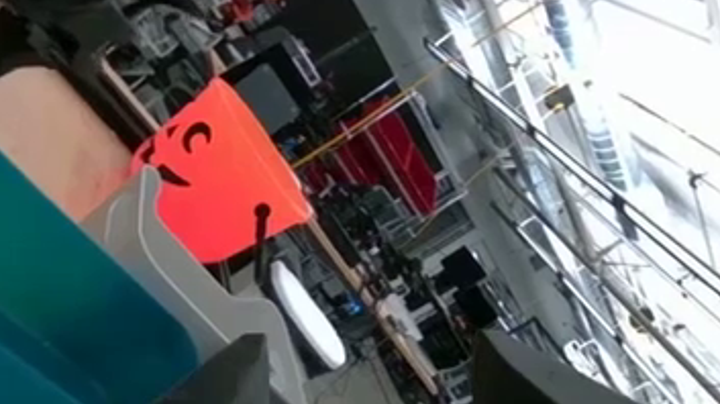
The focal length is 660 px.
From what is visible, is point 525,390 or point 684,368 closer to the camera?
point 525,390

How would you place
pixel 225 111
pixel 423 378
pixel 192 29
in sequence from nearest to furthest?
pixel 225 111, pixel 192 29, pixel 423 378

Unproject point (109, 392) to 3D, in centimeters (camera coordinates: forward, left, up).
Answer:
(37.5, 15.0, -11.3)

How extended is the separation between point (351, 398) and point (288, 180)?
3.547 metres

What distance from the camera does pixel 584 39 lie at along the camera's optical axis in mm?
4187

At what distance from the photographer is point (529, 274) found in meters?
4.422

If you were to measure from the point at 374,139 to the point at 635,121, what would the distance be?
1.748m

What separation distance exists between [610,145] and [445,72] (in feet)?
3.746

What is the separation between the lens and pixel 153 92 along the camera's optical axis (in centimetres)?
223.1

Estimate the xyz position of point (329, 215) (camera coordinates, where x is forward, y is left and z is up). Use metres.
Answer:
(2.632, 0.128, -0.055)

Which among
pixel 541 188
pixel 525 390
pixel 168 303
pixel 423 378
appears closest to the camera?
pixel 525 390

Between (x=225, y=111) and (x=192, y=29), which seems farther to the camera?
(x=192, y=29)

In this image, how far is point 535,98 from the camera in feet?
14.114

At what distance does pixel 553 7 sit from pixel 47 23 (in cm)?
411.7

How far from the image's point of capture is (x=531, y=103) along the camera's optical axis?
4.301 m

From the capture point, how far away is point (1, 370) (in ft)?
0.765

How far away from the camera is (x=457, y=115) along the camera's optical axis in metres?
4.245

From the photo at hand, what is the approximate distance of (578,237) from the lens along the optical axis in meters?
4.426

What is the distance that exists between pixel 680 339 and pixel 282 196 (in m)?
4.316

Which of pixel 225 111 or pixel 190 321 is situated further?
pixel 225 111

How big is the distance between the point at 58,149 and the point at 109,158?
96 millimetres

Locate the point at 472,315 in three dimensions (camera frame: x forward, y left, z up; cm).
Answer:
(407.8, -67.5, -69.6)

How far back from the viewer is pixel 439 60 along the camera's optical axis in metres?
4.233
